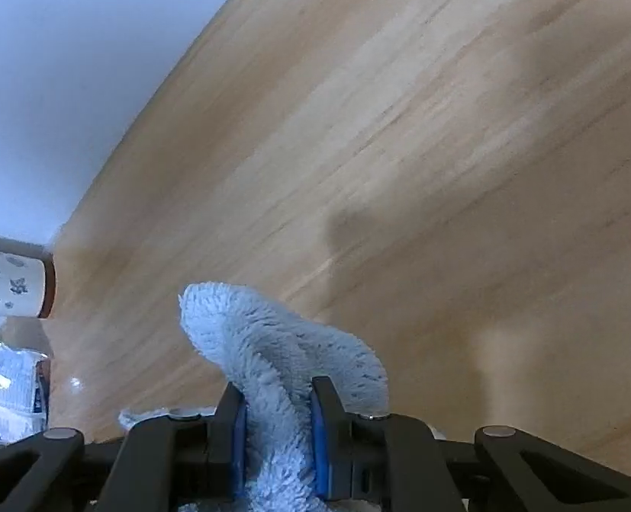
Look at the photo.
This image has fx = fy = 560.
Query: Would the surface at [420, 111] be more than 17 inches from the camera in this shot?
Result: No.
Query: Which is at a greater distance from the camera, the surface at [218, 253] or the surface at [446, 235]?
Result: The surface at [218, 253].
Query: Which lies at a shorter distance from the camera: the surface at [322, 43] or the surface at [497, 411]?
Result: The surface at [497, 411].
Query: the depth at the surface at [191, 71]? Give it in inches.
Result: 15.7 inches.
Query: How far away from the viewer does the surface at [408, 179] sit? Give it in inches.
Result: 9.6 inches.
